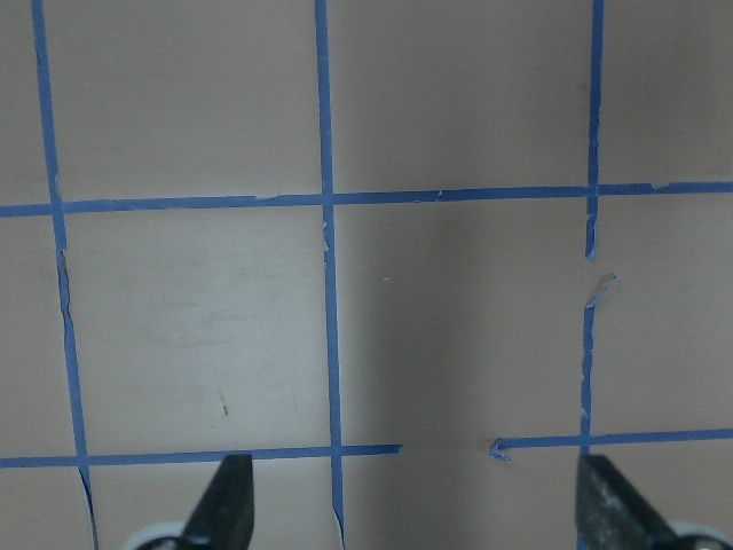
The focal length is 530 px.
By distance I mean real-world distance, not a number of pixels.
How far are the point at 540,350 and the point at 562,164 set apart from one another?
0.172 meters

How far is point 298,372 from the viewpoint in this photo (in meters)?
0.498

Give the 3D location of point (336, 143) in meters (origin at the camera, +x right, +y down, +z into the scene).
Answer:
(-0.030, -0.118, 0.469)

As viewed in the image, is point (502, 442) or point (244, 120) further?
point (502, 442)

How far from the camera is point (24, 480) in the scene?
19.85 inches

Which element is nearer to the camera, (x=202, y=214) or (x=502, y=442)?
(x=202, y=214)

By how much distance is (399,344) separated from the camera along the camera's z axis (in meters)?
0.497

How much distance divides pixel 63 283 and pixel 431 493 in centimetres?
39.6

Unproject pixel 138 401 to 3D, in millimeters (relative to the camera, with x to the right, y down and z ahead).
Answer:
(-217, 117, 497)

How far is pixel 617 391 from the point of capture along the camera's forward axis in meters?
0.509

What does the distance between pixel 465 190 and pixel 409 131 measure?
0.073 m

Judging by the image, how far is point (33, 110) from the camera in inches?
18.01

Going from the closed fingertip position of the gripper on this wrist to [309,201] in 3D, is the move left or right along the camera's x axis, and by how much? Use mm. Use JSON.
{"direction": "left", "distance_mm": 66}

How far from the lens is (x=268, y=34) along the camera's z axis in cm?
45.5

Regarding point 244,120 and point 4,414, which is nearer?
point 244,120

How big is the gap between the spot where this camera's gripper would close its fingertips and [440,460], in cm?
37.7

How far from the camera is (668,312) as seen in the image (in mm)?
500

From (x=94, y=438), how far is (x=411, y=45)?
46.3 centimetres

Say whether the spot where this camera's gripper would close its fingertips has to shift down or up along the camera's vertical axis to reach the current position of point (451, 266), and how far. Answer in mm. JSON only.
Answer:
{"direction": "up", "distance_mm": 67}

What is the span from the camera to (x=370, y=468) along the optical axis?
0.513m

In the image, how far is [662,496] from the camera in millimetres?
526

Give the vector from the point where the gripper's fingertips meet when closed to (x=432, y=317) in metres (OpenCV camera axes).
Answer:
(0.046, -0.019, 0.334)

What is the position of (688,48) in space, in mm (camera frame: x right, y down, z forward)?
(282, -201, 466)

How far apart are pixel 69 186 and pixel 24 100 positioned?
8.0cm

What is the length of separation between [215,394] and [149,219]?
17.2 cm
